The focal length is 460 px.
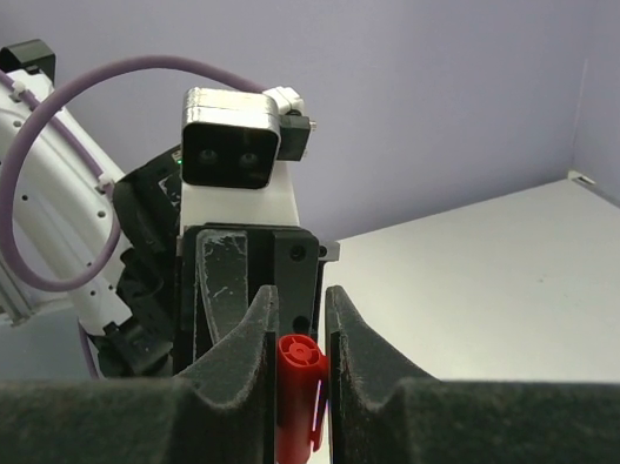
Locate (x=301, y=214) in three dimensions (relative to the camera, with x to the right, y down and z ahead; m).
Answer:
(-0.014, -0.031, 0.814)

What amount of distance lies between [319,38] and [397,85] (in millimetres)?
146

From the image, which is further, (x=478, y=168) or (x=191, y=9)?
(x=478, y=168)

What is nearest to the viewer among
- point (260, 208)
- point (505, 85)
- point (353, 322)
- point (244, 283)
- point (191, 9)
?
point (353, 322)

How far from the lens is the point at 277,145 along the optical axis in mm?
201

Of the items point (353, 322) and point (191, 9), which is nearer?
point (353, 322)

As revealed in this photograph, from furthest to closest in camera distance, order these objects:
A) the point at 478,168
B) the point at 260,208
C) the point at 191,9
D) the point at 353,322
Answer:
the point at 478,168, the point at 191,9, the point at 260,208, the point at 353,322

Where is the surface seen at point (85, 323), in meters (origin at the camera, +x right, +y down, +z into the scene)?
(-0.230, 0.094, 0.466)

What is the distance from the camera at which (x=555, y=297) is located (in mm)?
609

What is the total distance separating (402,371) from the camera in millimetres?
79

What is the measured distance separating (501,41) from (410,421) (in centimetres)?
81.9

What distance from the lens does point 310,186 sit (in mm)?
789

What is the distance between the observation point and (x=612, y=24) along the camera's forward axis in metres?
0.720

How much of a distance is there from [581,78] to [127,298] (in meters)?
0.821

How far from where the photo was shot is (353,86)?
2.350 ft

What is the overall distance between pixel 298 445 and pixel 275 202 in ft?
0.403

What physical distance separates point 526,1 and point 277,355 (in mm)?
789

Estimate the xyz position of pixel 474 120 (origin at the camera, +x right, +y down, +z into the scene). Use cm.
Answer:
(28.2, -19.1, 79.5)

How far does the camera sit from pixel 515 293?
62.8 cm

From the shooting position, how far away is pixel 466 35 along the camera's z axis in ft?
2.350

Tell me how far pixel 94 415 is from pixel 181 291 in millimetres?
182

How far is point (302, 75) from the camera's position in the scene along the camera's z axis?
691 millimetres

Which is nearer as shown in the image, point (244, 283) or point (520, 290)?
point (244, 283)
